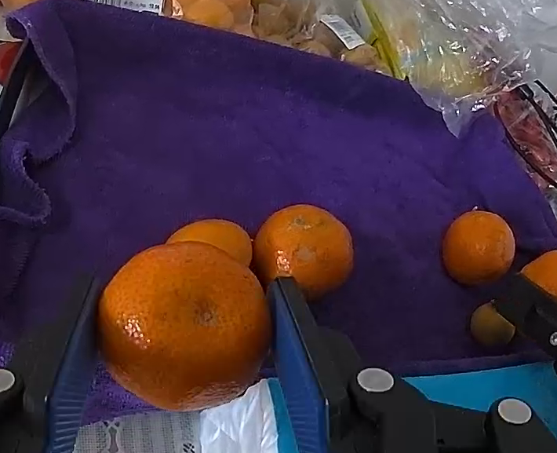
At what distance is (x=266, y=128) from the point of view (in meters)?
0.281

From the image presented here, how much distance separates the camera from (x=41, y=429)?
6.5cm

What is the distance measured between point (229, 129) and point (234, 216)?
0.061 m

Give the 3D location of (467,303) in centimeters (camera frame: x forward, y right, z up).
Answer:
(26.1, 11.0, -4.6)

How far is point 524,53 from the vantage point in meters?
0.239

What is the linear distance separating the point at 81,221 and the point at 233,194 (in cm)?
7.8

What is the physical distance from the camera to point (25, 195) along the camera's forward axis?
0.164 metres

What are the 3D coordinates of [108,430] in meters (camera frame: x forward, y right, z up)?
(0.151, -0.056, -0.073)

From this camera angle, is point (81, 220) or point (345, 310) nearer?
point (81, 220)

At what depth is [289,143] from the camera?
0.282 m

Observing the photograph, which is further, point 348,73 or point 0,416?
point 348,73

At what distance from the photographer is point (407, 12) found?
281mm

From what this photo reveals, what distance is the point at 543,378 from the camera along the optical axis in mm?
172

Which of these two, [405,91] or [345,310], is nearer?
[345,310]

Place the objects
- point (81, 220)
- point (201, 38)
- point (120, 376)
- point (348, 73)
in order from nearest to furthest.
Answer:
point (120, 376) → point (81, 220) → point (201, 38) → point (348, 73)

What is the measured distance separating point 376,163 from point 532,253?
0.125m

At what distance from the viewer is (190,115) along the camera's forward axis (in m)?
0.260

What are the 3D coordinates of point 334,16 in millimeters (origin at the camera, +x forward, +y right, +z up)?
(319, 44, 146)

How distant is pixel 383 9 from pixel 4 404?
1.020 ft

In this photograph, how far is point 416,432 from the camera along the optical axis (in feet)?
0.231

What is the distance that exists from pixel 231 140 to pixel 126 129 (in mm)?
58

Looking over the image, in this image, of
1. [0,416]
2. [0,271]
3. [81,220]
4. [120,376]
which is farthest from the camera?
[81,220]

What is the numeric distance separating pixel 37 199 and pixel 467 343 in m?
0.221
